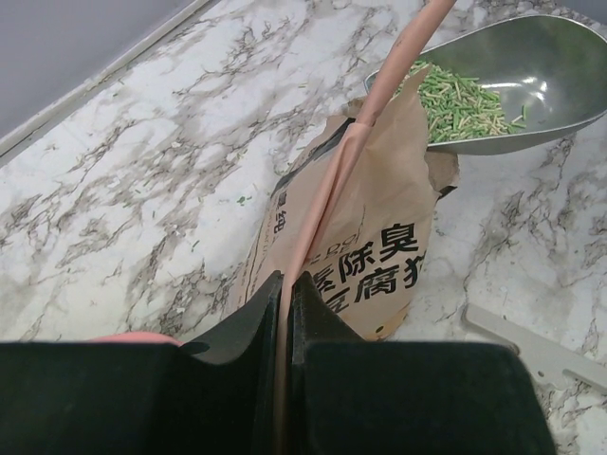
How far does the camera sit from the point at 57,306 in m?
0.389

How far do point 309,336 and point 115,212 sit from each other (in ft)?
1.355

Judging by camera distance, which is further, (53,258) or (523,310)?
(53,258)

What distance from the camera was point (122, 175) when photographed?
444 millimetres

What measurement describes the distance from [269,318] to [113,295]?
0.358m

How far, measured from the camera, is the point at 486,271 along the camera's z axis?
1.258 ft

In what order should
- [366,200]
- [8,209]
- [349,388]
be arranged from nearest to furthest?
[349,388], [366,200], [8,209]

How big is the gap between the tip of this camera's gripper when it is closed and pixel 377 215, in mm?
62

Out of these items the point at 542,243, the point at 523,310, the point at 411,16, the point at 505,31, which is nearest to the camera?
the point at 505,31

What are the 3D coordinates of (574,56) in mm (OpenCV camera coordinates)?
(158, -104, 217)

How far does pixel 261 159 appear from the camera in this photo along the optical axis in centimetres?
44.4

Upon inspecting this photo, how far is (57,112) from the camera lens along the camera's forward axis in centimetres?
48.7

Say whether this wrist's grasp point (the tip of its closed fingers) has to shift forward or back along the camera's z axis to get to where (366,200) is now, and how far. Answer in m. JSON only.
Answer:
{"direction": "forward", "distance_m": 0.026}

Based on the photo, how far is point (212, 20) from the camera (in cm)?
53.5

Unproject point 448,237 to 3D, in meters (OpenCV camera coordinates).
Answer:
(0.152, 0.005, 0.399)

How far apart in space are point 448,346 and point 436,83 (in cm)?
22.5

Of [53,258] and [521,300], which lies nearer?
[521,300]

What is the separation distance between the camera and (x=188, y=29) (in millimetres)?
530

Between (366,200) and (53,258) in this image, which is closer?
(366,200)

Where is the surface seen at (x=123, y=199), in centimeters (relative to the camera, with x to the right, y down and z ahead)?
(-21.4, -3.9, 43.2)

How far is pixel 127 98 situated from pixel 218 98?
12.3 cm

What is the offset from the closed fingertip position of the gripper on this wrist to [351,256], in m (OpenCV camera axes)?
(0.031, -0.006, 0.049)

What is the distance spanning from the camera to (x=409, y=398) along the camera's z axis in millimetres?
30

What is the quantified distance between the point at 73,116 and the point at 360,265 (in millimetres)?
468

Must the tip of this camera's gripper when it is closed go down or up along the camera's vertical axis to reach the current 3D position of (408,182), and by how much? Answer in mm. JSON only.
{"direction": "up", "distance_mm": 42}

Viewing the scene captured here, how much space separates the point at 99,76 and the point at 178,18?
143 mm

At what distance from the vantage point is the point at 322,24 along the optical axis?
0.522 m
